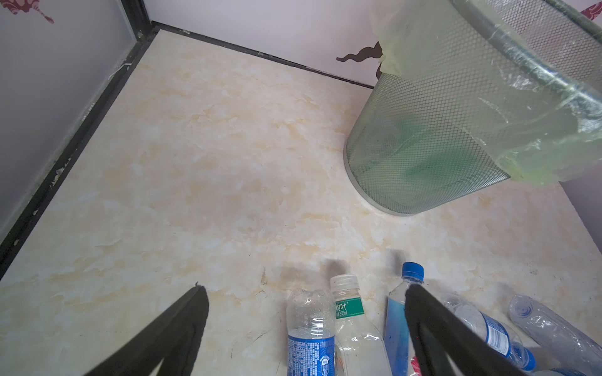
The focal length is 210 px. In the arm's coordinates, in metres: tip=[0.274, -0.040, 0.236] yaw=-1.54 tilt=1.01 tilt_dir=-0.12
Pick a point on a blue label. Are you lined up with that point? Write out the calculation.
Blue label: pixel (310, 353)
Going straight down, the gripper lands at: (264, 308)
Gap right in the image ~ 0.051 m
Gap up in the image ~ -0.042 m
Image right, in the arm's axes = (cos(yaw), sin(yaw)) = (cos(-1.54), sin(-1.54)) = (0.031, -1.000)
Image up, in the arm's axes = (-sin(yaw), cos(yaw)) = (1.000, 0.031)
Move = gap right * image right + gap up * image up = 0.051 * (0.031, -1.000) + (-0.042) * (1.000, 0.031) = (-0.040, -0.052) m
Target = tip + move = (0.274, -0.040) + (-0.040, -0.052) = (0.234, -0.092) m
Distance to move = sqrt((-0.040)**2 + (-0.052)**2) = 0.066 m
Lined up (within 0.02 m)? 0.066 >= 0.02, so no
